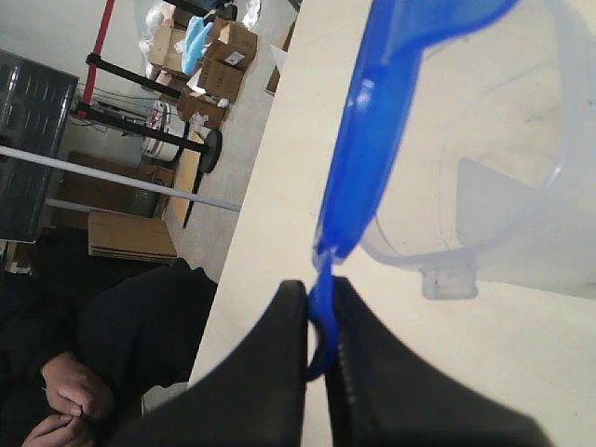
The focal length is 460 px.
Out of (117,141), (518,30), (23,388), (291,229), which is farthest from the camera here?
(117,141)

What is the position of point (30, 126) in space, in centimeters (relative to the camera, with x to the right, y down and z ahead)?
(-60.4, -17.8, 104.8)

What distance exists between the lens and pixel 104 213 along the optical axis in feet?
10.867

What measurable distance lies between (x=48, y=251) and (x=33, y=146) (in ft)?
6.639

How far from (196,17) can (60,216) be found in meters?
1.621

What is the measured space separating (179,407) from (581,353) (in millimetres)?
249

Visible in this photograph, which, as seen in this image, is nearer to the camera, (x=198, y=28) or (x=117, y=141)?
(x=198, y=28)

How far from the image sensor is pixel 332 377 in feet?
0.321

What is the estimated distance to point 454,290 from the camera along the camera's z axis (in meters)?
0.317

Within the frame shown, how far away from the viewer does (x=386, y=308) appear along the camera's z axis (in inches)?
14.55

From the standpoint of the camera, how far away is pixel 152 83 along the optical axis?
2.929m

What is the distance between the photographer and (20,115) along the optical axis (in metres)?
1.031

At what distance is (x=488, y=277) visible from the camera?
0.974ft

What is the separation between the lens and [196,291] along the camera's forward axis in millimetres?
843

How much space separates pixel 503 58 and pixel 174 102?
3.084 meters

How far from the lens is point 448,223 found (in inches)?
12.90

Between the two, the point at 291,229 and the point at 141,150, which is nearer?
the point at 291,229

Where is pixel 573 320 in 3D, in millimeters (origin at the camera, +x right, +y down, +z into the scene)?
(148, 62, 248)

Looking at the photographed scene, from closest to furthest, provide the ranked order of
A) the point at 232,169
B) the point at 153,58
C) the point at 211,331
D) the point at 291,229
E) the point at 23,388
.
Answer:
the point at 291,229 < the point at 211,331 < the point at 23,388 < the point at 232,169 < the point at 153,58

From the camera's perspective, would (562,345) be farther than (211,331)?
No

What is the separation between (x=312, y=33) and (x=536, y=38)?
338mm

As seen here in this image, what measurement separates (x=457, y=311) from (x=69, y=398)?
0.676 metres

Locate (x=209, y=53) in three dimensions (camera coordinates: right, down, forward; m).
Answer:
(-0.523, -0.895, 2.725)
